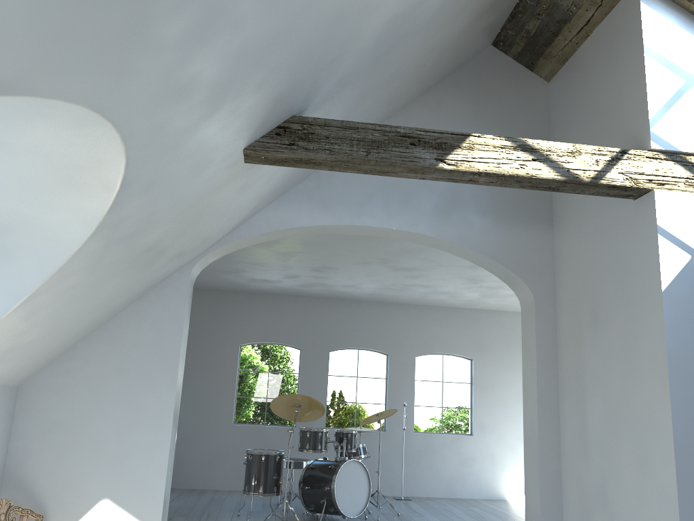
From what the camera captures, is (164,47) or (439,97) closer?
(164,47)

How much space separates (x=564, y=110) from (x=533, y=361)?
6.42ft

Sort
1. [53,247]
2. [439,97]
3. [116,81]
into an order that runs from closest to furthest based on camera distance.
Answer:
[116,81]
[53,247]
[439,97]

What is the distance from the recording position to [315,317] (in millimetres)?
9522

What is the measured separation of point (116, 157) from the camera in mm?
2449

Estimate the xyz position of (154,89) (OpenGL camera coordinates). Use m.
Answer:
(-0.70, 0.62, -2.18)

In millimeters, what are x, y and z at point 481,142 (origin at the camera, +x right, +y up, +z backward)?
(764, 672, -3414)

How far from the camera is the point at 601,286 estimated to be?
156 inches

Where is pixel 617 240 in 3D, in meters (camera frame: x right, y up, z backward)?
(1.71, 0.13, -3.81)

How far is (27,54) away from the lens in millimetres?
1626

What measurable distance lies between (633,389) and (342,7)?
105 inches

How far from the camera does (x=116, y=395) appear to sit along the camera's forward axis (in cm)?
405

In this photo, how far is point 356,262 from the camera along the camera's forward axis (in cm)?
712

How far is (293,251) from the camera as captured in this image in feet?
22.2

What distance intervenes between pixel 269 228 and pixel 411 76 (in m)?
1.49

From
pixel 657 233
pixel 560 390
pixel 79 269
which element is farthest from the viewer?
pixel 560 390

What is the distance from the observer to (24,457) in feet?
12.8

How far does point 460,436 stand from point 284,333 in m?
3.18

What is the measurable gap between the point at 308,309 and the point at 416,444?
2669 millimetres

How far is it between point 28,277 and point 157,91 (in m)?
1.29

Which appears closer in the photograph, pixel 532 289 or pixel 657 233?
pixel 657 233

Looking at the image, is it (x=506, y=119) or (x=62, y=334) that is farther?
(x=506, y=119)

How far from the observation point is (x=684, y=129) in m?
3.58
